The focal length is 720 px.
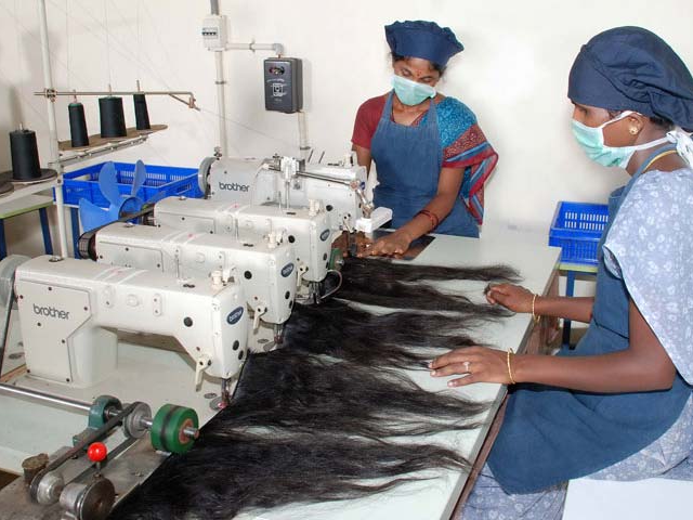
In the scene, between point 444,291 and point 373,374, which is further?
point 444,291

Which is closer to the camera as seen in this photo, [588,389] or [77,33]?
[588,389]

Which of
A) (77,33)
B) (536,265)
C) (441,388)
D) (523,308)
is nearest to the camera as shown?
(441,388)

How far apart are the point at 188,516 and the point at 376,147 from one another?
247 centimetres

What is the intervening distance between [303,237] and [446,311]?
600 millimetres

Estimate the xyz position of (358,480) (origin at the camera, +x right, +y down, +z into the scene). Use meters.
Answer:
(0.03, 0.53, 1.75)

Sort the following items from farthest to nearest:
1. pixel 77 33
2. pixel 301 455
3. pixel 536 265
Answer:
pixel 77 33
pixel 536 265
pixel 301 455

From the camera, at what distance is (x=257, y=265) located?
2347mm

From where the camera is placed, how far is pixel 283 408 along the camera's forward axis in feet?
6.71

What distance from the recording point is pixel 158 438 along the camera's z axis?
176cm

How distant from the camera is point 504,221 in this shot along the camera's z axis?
15.2ft

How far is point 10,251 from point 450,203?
415 centimetres

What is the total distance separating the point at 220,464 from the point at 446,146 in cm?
226

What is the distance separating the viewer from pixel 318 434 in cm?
192

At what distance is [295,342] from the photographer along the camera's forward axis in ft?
8.09

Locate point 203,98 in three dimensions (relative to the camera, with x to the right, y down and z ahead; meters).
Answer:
(-1.02, -1.15, 5.16)

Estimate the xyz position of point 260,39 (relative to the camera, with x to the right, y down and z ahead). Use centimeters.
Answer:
(-58, -147, 485)

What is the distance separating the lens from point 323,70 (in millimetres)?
4751

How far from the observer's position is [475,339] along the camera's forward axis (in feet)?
8.09

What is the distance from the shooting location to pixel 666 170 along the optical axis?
74.5 inches

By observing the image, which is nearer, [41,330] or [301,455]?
[301,455]

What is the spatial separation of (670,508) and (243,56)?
3968 mm

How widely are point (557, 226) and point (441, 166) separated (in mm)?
973
